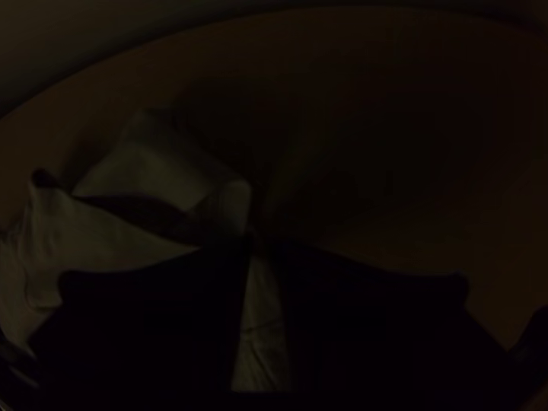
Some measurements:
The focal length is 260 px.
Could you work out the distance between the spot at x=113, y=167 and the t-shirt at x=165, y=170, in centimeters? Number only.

2.4

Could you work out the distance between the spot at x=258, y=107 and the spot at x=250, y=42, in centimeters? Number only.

3.9

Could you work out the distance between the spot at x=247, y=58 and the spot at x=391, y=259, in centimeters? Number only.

11.9

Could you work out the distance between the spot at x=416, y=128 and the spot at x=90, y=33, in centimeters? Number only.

22.4

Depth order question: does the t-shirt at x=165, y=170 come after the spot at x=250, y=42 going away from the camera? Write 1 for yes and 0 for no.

0

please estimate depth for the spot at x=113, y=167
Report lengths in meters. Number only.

0.089

